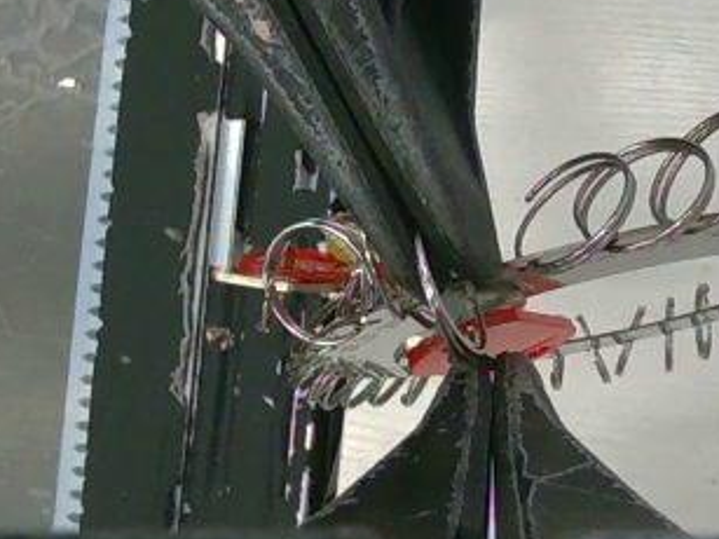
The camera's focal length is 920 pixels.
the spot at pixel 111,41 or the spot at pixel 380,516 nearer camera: the spot at pixel 380,516
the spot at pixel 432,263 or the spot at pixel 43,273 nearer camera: the spot at pixel 432,263
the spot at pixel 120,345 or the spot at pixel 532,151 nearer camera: the spot at pixel 532,151
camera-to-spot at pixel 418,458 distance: 9.8 centimeters
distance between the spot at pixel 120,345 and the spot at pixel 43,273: 5.6 centimeters
